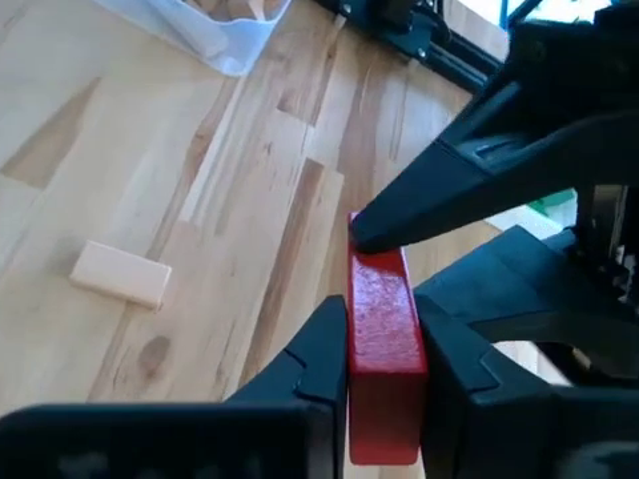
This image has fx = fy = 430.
**Question:** distance camera the red block at [384, 331]
Roughly is fine.
**Answer:** 9 cm

**Question:** Which one is farther, camera-wise: pixel [506, 318] or pixel [373, 457]?
**Answer:** pixel [506, 318]

**Question:** Camera-to-pixel [55, 296] range? Roughly is fine.
**Answer:** 30 cm

**Question:** What depth would a depth sensor at the camera report for pixel [446, 101]? Roughly is fine.
**Answer:** 56 cm

**Question:** Depth reading at pixel [254, 329]? Roughly is fine.
**Answer:** 35 cm

**Question:** Order pixel [489, 293] and pixel [543, 76] by distance to the camera: which is closest?
**Answer:** pixel [543, 76]

